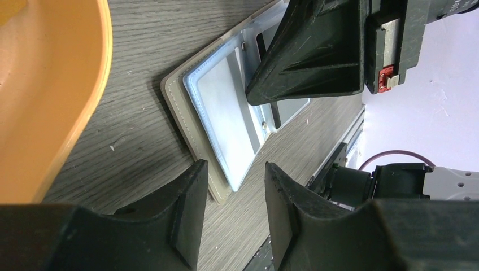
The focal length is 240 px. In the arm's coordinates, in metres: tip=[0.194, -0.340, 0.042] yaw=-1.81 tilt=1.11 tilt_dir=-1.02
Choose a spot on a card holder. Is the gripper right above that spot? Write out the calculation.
Card holder: at (223, 121)
Going straight down, the gripper lands at: (205, 159)
Error right in the picture ~ 0.012 m
Error up in the picture ~ 0.026 m
Picture right, in the arm's axes = (cos(yaw), sin(yaw)) = (cos(-1.81), sin(-1.81)) = (-0.237, -0.972)
Picture up, in the arm's axes = (-sin(yaw), cos(yaw)) = (0.972, -0.237)
Move = error right * picture right + error up * picture up = 0.012 * (-0.237, -0.972) + 0.026 * (0.972, -0.237) = (0.022, -0.018) m
New position = tip + move = (0.194, -0.340) + (0.022, -0.018) = (0.216, -0.358) m
Distance to move = sqrt(0.022**2 + (-0.018)**2) = 0.028 m
Lined up (within 0.02 m)? 0.028 >= 0.02, so no
